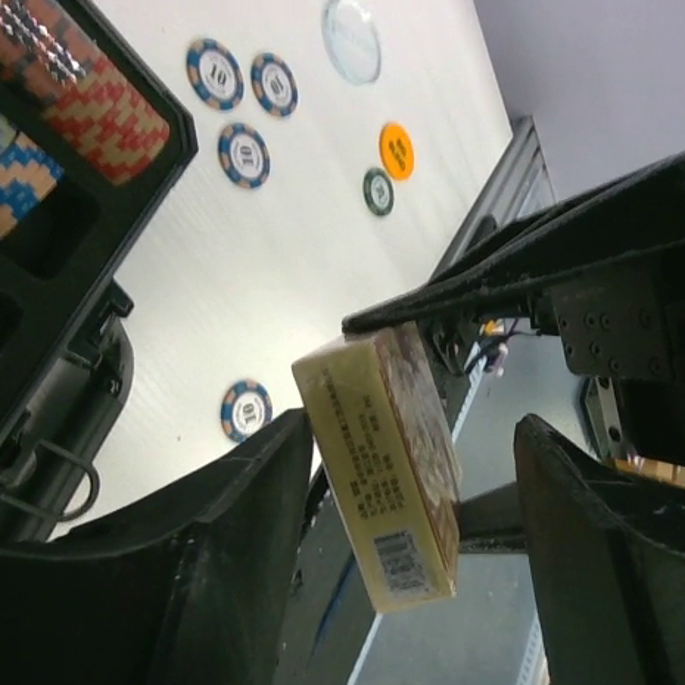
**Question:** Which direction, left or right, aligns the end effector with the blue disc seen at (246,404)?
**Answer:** left

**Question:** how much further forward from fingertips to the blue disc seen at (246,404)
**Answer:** approximately 129 mm

